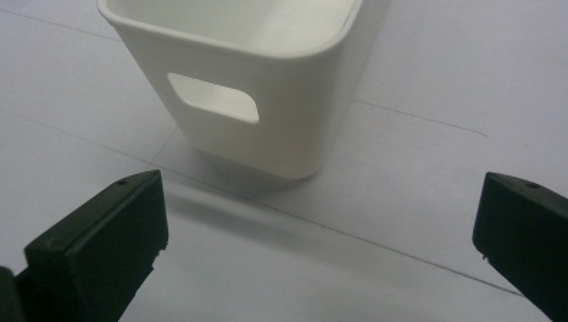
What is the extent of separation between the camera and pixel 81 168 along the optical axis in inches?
7.79

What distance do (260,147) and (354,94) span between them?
96 millimetres

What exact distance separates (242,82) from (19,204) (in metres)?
0.169

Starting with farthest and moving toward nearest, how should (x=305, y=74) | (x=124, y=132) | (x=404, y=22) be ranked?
(x=404, y=22), (x=124, y=132), (x=305, y=74)

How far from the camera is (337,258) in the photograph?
0.524ft

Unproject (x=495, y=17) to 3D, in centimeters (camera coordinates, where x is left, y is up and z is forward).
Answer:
(-17.4, 11.8, 25.3)

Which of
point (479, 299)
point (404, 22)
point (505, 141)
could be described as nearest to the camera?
point (479, 299)

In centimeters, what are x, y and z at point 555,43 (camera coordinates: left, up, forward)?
(-20.6, 8.9, 23.3)

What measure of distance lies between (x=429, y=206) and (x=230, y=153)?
11.4 cm

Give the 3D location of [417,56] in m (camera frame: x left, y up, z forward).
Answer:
(-0.101, 0.079, 0.234)

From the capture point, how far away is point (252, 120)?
0.136m

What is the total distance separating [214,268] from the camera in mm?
161

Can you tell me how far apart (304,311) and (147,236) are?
0.097 metres

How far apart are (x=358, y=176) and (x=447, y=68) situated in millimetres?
116

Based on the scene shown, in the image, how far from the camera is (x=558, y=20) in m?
0.246

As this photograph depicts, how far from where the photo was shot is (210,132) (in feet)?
0.533

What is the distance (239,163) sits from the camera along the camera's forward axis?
0.633 ft

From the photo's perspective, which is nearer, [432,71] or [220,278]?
[220,278]

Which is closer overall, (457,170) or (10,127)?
(457,170)

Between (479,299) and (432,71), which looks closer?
(479,299)

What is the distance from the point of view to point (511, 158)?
0.603ft

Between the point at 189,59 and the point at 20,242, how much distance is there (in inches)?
5.93

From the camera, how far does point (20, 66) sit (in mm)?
252
